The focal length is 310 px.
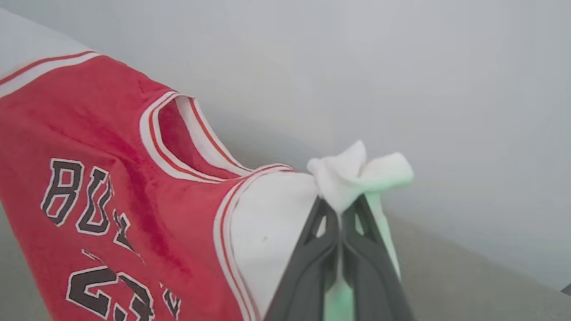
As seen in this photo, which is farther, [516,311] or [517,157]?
[517,157]

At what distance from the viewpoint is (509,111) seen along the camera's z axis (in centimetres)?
43.7

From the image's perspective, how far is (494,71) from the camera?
0.41 meters

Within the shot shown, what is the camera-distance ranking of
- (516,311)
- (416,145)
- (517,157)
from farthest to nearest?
(416,145) > (517,157) > (516,311)

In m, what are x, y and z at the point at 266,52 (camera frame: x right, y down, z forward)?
(-0.036, -0.210, 0.612)

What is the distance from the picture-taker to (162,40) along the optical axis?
67.2cm

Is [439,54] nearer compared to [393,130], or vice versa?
[439,54]

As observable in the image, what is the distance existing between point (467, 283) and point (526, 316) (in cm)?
8.3

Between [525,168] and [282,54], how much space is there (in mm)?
479

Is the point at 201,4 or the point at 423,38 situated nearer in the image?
the point at 423,38

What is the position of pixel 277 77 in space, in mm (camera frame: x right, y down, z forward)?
(-16, -168, 638)

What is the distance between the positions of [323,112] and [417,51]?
0.23 metres

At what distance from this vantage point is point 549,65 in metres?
0.37

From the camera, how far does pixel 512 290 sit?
1.351ft

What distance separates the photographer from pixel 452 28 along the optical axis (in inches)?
16.12

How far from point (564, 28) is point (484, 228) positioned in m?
0.41

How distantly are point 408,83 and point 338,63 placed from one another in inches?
5.08

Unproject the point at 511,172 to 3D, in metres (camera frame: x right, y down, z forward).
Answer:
(0.392, 0.023, 0.499)

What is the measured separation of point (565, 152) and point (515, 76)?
15.5 centimetres

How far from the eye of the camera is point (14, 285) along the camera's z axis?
489mm

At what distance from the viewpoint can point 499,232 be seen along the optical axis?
0.59m

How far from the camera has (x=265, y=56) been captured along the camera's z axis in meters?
0.62

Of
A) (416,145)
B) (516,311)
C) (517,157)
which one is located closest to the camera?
(516,311)
